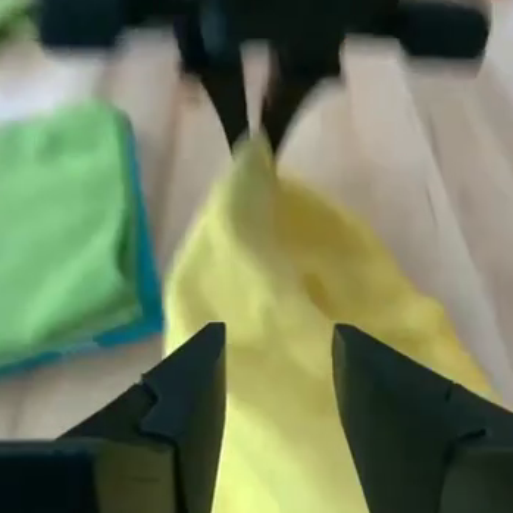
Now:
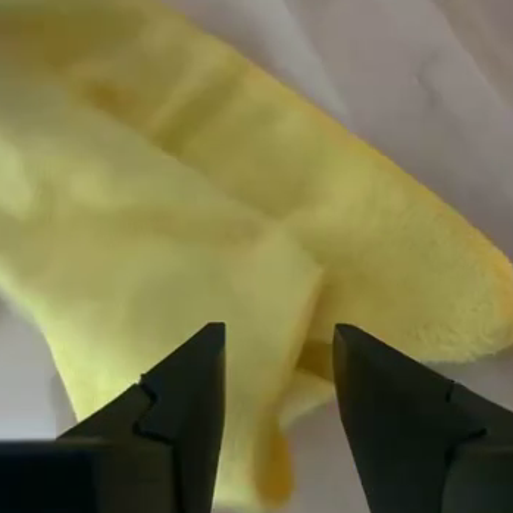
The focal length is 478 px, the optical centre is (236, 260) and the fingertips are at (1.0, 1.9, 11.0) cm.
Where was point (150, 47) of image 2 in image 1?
[366, 278]
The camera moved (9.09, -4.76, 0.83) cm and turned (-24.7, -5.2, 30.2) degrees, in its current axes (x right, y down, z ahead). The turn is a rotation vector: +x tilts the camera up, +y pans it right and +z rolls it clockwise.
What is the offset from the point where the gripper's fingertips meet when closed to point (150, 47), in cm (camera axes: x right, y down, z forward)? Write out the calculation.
Match in image 1: (366, 278)
Lens distortion: small
With the camera's turn undone = (366, 278) rotated by (24.7, 5.2, -30.2) degrees = (362, -26)
Parallax in x = 362 - 150 = 212 px
Pixels from centre = 362 - 236 = 126 px
Depth = (focal length × move right - pixels from centre × move ahead) / parallax = (478 × 9.09 - 126 × 0.83) / 212 = (4345.02 - 104.58) / 212 = 4240.44 / 212 = 20.0 cm
Right of the camera = (x - centre x) × depth / focal length = (150 - 236) × 20.0 / 478 = -3.6 cm
Down from the camera = (y - centre y) × depth / focal length = (47 - 260) × 20.0 / 478 = -8.9 cm
From the fingertips = (right, down, depth) - fingertips = (-3.6, -8.9, 20.0) - (1.0, 1.9, 11.0) = (-4.6, -10.8, 9.0) cm
Between the fingers? no
